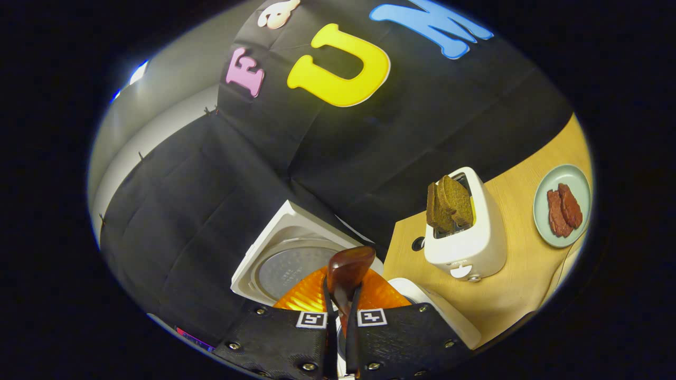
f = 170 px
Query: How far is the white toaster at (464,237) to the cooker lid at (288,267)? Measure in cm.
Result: 26.5
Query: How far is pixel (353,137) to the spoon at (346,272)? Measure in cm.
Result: 49.3
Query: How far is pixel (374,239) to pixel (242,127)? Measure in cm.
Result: 88.1
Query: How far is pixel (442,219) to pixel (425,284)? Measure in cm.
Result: 22.9
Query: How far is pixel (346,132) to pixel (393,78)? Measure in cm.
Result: 24.7
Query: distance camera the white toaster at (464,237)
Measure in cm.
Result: 19.2
